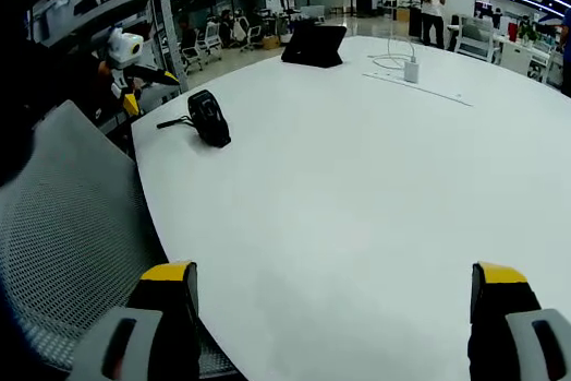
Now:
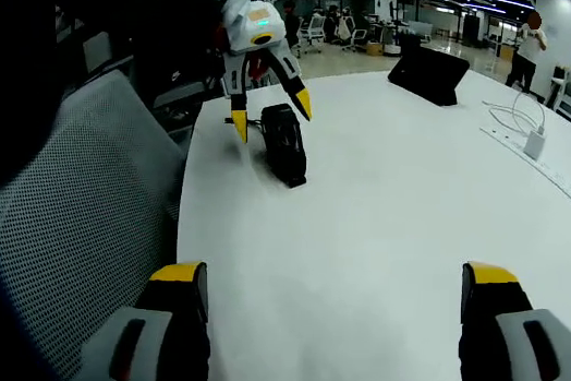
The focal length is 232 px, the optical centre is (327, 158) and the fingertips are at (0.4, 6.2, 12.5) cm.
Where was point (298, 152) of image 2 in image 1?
[220, 120]
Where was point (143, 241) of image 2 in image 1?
[122, 238]
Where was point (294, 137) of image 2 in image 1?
[215, 108]
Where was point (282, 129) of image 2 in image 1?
[206, 104]
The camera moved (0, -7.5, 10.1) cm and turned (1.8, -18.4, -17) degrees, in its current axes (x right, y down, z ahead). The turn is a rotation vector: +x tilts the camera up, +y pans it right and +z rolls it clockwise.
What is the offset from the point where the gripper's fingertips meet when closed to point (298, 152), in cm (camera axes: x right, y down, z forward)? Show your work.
Match in image 1: (220, 120)
Lens distortion: too large to triangulate
Depth: about 29.7 cm
Right of the camera = (x - centre x) * depth / focal length = (298 - 327) * 29.7 / 232 = -3.7 cm
Down from the camera = (y - centre y) * depth / focal length = (152 - 158) * 29.7 / 232 = -0.8 cm
Offset = (right, down, depth) - fingertips = (-3.7, -0.8, 29.7) - (0.4, 6.2, 12.5) = (-4.1, -7.0, 17.2) cm
Between the fingers? no
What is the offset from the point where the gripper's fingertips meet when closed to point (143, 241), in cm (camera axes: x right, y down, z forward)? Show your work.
Match in image 1: (122, 238)
Lens distortion: too large to triangulate
Depth: about 19.7 cm
Right of the camera: about -21.9 cm
Down from the camera: about 9.9 cm
Offset = (right, down, depth) - fingertips = (-21.9, 9.9, 19.7) - (0.4, 6.2, 12.5) = (-22.3, 3.7, 7.2) cm
Between the fingers? no
